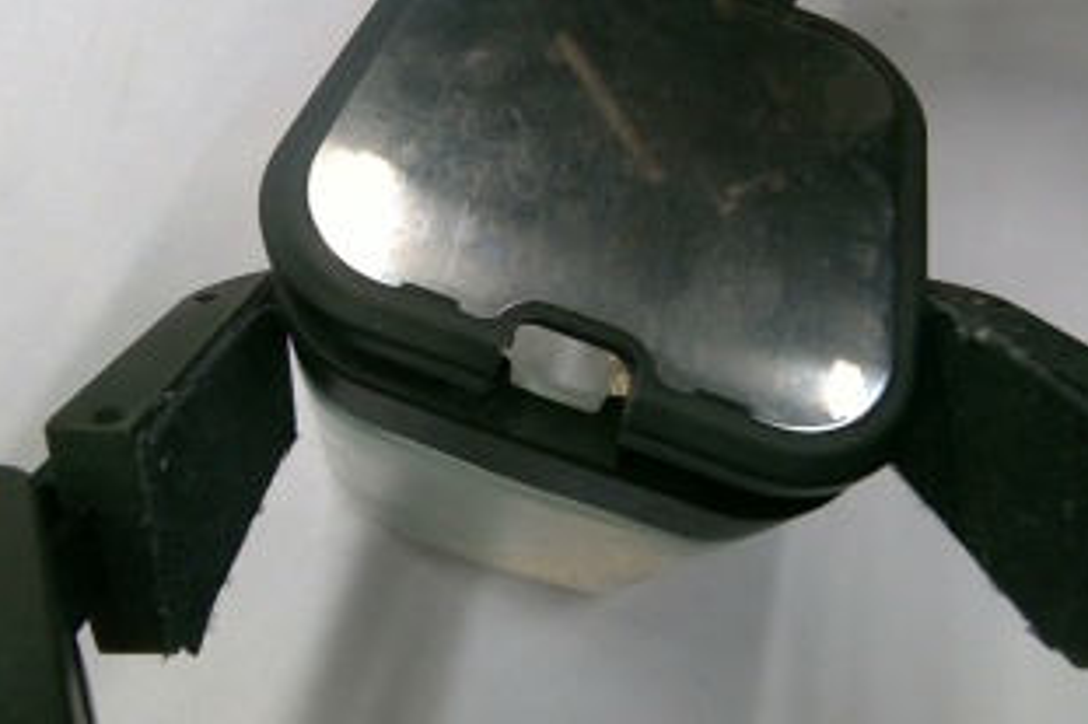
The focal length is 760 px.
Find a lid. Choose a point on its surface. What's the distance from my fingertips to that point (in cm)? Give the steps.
Where the fingertips would meet: pixel (575, 318), depth ≈ 11.2 cm
Lid: pixel (603, 152), depth ≈ 8.3 cm
Ahead = object depth - fingertip depth = 8.3 - 11.2 = -2.9 cm
Right of the fingertips ≈ 0.1 cm
Down from the fingertips ≈ -1.9 cm
Total distance = √(ahead² + right² + down²) = √((-2.9)² + 0.1² + (-1.9)²) = 3.5 cm
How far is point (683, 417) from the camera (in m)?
0.083
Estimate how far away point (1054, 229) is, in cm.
21.3
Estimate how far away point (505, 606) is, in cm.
15.0
